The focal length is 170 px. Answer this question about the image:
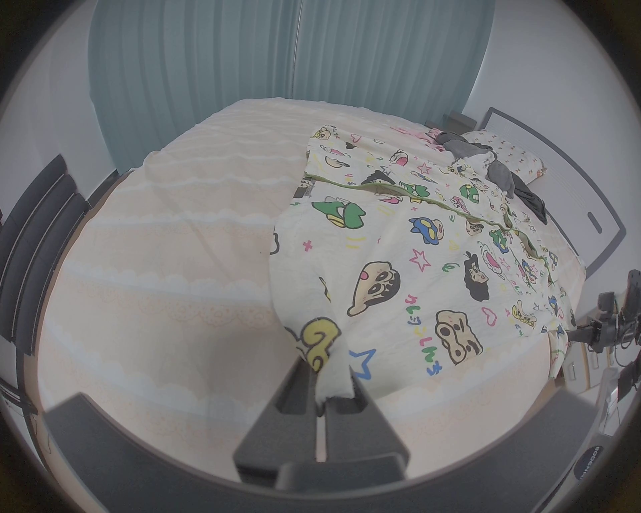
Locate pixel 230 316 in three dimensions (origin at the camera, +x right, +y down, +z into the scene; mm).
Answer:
(-60, 41, 105)

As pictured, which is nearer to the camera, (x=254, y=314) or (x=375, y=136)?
(x=254, y=314)

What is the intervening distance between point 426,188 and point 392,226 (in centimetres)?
13.5

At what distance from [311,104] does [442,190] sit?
921 mm

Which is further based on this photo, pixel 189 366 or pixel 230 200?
pixel 230 200

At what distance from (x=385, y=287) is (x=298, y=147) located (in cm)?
30.1

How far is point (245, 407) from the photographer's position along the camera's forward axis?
7.3cm

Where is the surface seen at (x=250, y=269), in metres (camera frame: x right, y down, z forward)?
(-0.054, 0.010, 0.129)

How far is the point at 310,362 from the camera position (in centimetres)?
7.0

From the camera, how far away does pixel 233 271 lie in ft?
0.415

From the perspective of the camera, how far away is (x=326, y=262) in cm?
12.1

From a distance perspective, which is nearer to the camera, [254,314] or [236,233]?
[254,314]

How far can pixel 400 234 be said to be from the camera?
153 millimetres

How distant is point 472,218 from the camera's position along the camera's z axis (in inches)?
8.59

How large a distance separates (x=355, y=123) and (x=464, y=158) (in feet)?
1.287

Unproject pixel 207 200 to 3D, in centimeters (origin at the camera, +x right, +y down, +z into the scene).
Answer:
(-12.9, -6.5, 17.5)

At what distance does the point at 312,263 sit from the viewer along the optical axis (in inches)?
4.61

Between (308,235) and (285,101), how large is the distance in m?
1.072

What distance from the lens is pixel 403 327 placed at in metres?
0.099

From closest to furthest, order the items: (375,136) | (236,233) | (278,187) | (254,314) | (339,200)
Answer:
(254,314)
(236,233)
(339,200)
(278,187)
(375,136)

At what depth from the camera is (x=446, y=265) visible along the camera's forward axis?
0.463 feet

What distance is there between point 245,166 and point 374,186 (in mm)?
190

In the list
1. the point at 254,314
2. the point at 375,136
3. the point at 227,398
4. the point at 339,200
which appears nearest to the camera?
the point at 227,398
